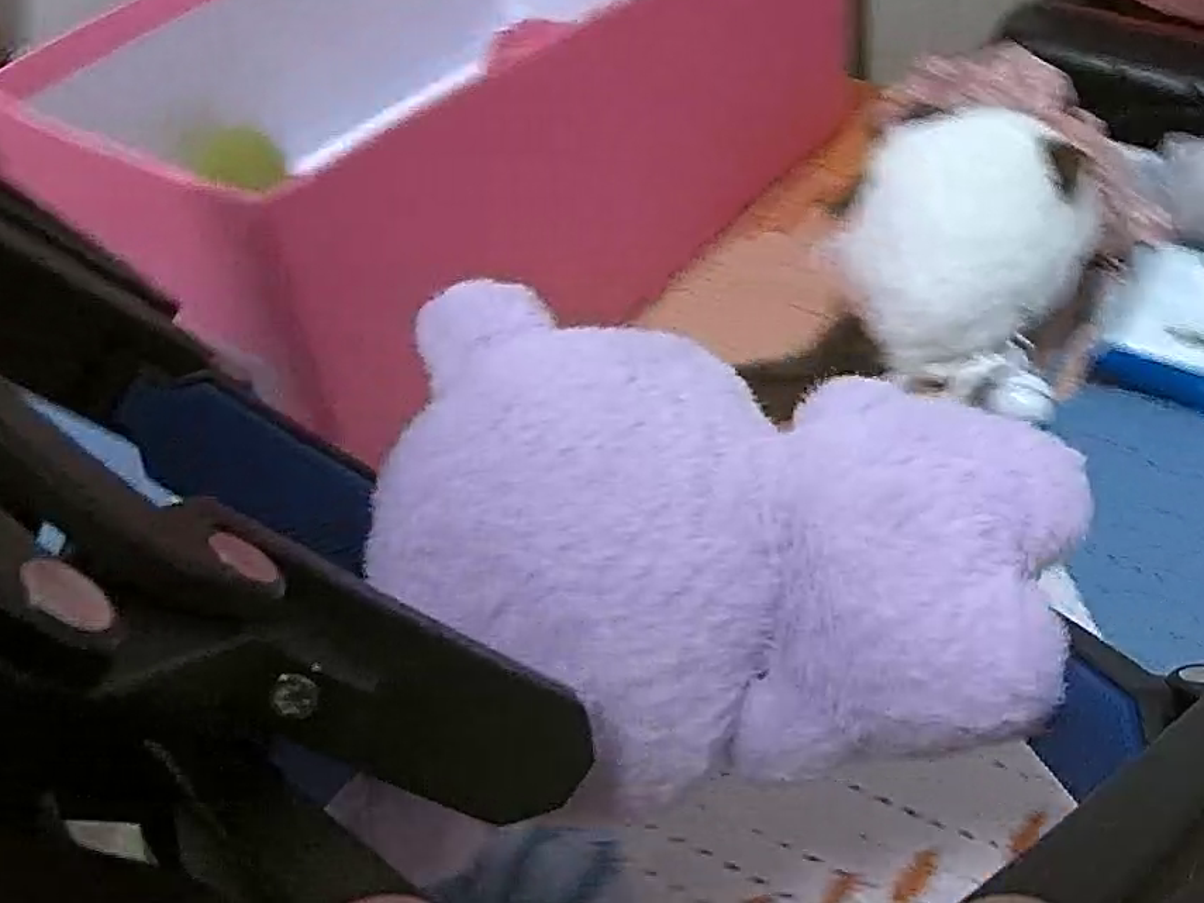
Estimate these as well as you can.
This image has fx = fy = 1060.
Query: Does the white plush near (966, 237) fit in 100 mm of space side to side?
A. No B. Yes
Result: B
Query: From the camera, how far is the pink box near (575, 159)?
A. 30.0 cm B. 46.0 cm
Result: A
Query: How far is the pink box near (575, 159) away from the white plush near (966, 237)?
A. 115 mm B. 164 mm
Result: A
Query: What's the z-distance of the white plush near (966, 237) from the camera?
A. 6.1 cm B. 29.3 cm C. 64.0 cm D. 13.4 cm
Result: B
